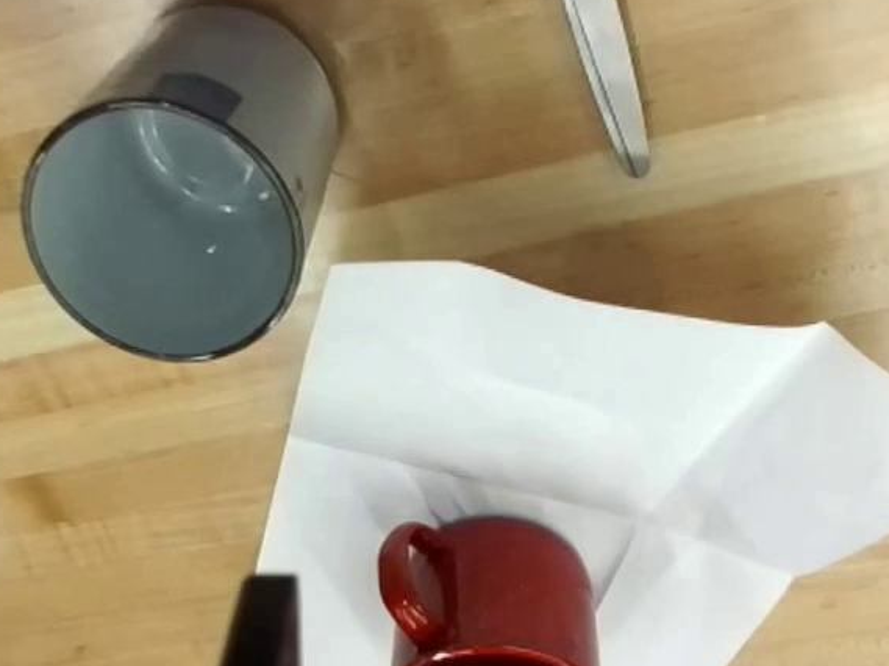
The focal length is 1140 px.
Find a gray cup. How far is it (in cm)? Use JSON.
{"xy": [177, 175], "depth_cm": 28.9}
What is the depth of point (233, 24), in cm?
33.3
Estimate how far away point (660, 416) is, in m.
0.38
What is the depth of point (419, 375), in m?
0.38
